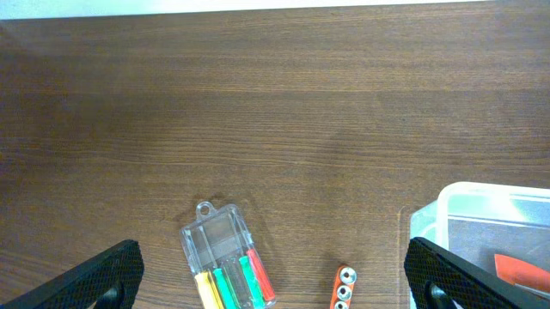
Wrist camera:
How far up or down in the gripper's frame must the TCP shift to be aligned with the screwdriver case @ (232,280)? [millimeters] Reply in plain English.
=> Shift 179 mm down.
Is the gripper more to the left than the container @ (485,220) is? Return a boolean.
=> True
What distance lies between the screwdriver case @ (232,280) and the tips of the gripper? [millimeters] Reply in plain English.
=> Looks like 230 mm.
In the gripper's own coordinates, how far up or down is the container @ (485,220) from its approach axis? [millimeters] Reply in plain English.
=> It's 122 mm down in the gripper's frame.
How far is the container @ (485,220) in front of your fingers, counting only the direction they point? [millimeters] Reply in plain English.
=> The container @ (485,220): 167 mm.
